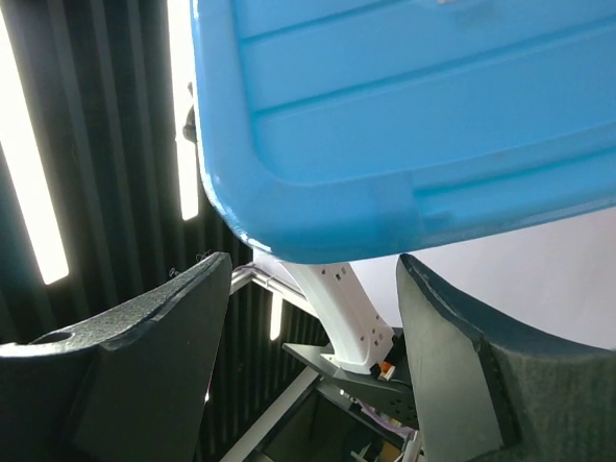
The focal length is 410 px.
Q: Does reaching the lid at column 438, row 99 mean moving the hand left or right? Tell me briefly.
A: Easy: right.
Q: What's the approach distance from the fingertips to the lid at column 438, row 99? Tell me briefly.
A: Close to 3.4 cm.
